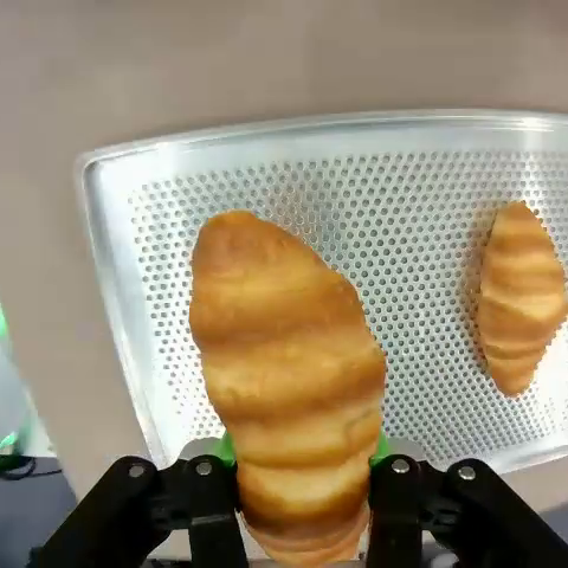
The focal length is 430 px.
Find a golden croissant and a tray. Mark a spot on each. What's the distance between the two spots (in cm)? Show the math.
Golden croissant: pixel (291, 355), depth ≈ 10.2 cm
Tray: pixel (393, 194), depth ≈ 27.8 cm
Difference across the image ≈ 10.2 cm
Depth difference = 27.8 − 10.2 = 17.6 cm
Straight-line distance = √(difference across the image² + depth difference²) = √(10.2² + 17.6²) = 20.3 cm
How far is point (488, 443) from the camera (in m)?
0.35
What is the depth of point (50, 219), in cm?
27.7
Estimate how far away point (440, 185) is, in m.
0.28
